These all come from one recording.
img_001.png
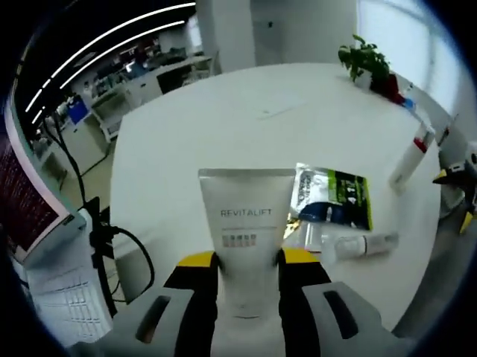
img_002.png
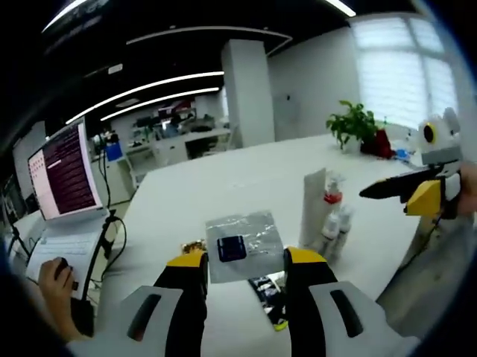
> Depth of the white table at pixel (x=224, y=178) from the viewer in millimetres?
743 mm
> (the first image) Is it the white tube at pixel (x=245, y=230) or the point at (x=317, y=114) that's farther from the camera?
the point at (x=317, y=114)
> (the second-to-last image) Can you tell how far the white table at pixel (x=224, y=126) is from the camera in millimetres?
410 mm
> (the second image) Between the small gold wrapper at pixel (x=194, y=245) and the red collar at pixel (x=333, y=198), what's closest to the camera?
the red collar
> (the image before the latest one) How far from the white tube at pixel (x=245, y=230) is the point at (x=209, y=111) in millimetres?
470 mm
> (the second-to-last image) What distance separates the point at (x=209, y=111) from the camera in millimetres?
479 mm
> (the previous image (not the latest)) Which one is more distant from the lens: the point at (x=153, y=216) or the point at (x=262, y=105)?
the point at (x=262, y=105)
